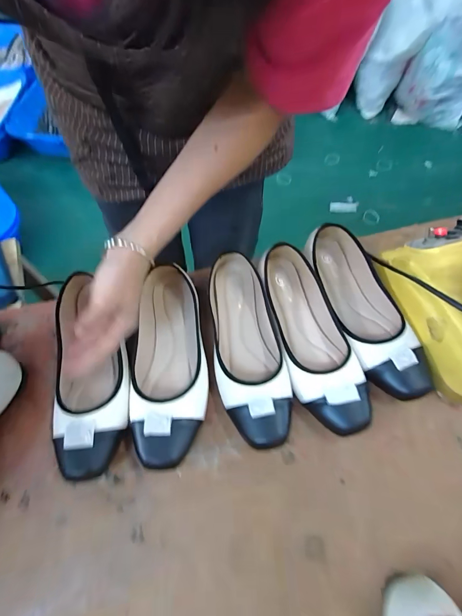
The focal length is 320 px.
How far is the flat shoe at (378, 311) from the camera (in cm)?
40.6
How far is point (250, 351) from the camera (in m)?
0.371
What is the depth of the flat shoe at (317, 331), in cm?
39.4
